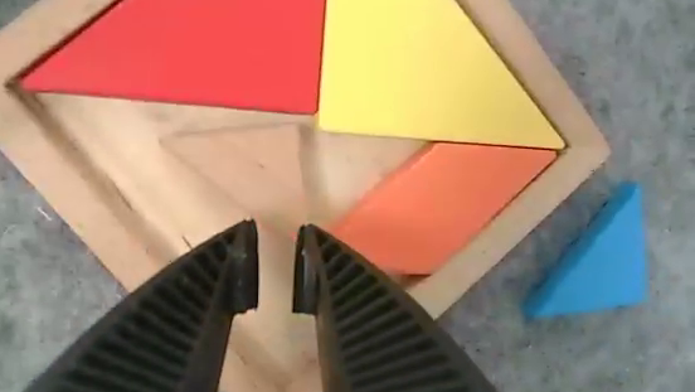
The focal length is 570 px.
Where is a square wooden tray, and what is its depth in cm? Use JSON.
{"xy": [1, 88], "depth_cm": 13.1}
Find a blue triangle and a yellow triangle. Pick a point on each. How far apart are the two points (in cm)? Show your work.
Blue triangle: at (594, 260), depth: about 16.0 cm
Yellow triangle: at (406, 49), depth: about 14.4 cm
Difference in the image plane: about 7.9 cm
Depth difference = 16.0 - 14.4 = 1.6 cm
Distance = sqrt(difference in the image plane^2 + depth difference^2) = sqrt(7.9^2 + 1.6^2) = 8.1 cm
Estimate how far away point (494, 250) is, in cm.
15.2
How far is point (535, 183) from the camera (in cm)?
15.4
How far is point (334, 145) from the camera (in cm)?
15.0
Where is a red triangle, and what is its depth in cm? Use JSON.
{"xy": [204, 13], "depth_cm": 13.6}
